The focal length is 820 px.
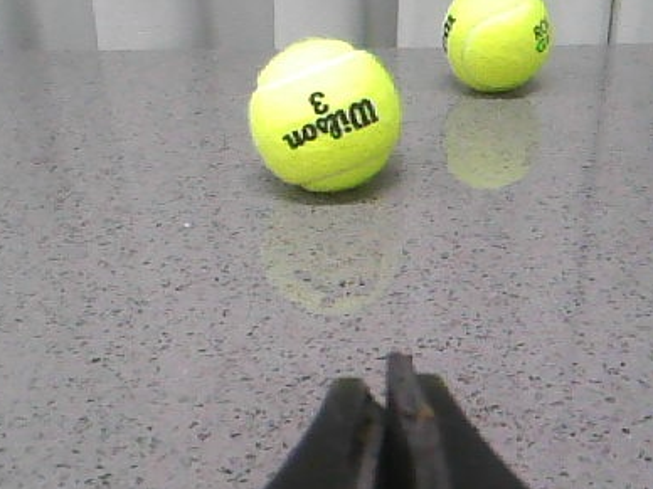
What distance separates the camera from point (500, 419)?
0.234 m

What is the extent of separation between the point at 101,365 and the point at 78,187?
0.163 metres

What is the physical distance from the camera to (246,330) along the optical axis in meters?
0.285

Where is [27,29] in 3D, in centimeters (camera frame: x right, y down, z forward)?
(-23.1, -16.7, 66.2)

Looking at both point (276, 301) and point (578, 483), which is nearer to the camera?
point (578, 483)

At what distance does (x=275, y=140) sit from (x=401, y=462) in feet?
0.881

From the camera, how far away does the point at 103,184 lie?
41.4cm

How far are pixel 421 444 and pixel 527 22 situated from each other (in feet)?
1.415

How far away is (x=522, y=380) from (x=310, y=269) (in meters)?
0.103

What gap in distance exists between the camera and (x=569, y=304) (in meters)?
0.287

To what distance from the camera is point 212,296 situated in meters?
0.308

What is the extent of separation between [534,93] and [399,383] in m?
0.436

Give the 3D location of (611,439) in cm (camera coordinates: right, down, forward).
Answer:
(7.8, 5.4, 22.3)

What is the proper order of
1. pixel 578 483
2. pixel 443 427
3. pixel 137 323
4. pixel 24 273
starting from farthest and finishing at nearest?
1. pixel 24 273
2. pixel 137 323
3. pixel 578 483
4. pixel 443 427

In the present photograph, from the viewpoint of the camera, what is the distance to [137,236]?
0.357 meters

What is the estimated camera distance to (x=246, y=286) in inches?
12.31

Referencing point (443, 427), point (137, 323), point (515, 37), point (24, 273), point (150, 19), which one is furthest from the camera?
point (150, 19)

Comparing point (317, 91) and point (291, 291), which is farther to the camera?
point (317, 91)

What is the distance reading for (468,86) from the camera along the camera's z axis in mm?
538

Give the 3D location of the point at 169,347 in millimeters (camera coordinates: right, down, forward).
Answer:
(-52, 34, 278)

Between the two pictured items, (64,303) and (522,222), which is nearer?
(64,303)

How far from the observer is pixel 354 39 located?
64.1 centimetres

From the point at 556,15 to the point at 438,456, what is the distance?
1.940 feet
